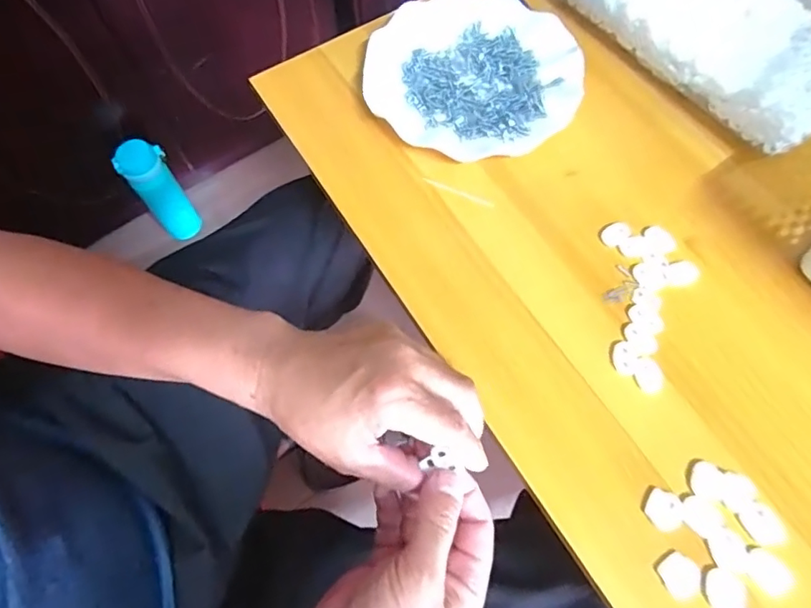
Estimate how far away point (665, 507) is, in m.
0.338
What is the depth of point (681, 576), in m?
0.322
